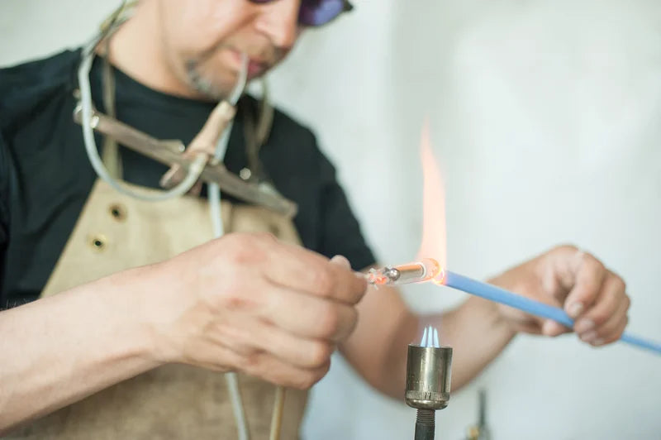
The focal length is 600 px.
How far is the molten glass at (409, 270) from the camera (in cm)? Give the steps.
Endpoints: (363, 274), (445, 271)
Actual size ≈ 4.5 cm
Apparent size = √((445 - 363)² + (274 - 271)²) = 82 px
Depth = focal length × actual size / apparent size = 600 × 4.5 / 82 = 32.9 cm
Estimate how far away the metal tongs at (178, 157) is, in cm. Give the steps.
Endpoints: (76, 109), (297, 212)
Actual size ≈ 27.7 cm
Apparent size = √((297 - 76)² + (212 - 109)²) = 244 px
Depth = focal length × actual size / apparent size = 600 × 27.7 / 244 = 68.1 cm
